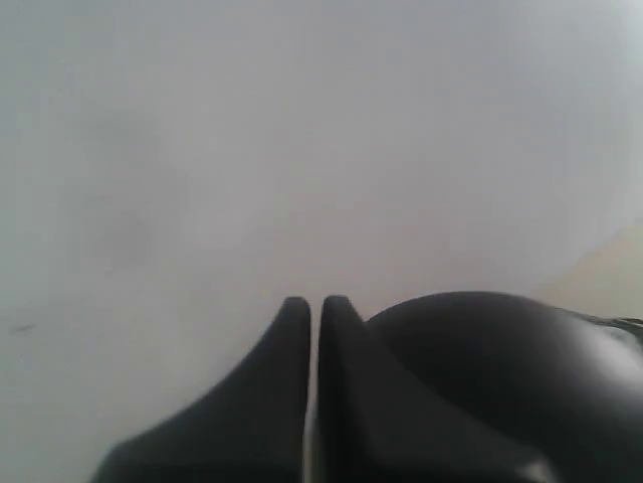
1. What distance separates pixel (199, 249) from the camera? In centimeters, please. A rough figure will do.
From the lens, pixel (199, 249) is about 40 cm away.
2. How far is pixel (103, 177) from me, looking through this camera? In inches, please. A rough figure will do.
Pixel (103, 177) has a depth from the camera of 15 in.
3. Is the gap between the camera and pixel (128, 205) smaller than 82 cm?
yes
